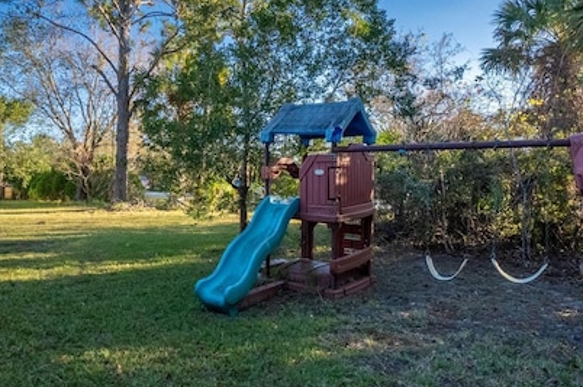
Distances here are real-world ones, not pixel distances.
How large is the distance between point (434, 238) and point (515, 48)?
354 cm

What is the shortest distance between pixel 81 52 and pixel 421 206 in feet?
64.5

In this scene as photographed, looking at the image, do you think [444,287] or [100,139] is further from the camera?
[100,139]

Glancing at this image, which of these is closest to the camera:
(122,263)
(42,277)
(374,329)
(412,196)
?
(374,329)

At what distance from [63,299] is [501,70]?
26.5ft

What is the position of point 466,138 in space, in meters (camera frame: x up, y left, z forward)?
(0.98, -3.07, 8.61)

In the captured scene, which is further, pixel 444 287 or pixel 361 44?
pixel 361 44

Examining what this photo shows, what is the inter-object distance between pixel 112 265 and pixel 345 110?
4.23 m

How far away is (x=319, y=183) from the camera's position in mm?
5481

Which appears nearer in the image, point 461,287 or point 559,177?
point 461,287

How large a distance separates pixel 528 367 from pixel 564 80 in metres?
5.78

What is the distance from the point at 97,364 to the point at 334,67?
19.0ft

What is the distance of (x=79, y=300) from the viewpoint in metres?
4.93

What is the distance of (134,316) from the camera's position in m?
4.45

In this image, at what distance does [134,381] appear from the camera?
118 inches

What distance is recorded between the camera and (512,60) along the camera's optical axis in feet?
27.5

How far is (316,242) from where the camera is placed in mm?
8948

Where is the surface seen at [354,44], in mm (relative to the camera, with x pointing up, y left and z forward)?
(2381, -969, 7479)

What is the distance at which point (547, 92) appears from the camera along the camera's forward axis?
7.99 meters

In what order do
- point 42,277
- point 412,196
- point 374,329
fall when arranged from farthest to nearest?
point 412,196 > point 42,277 > point 374,329

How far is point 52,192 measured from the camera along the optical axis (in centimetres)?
2394

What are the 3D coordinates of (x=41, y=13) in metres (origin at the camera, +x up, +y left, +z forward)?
(7.31, 10.16, 17.53)

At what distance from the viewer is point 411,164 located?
8522 millimetres
